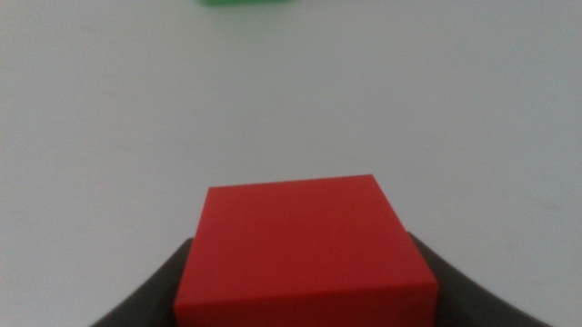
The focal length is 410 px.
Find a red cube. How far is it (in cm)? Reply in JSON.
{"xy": [305, 245], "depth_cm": 9.5}
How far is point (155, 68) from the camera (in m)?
0.23
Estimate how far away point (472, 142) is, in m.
0.25
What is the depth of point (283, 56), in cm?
23.8
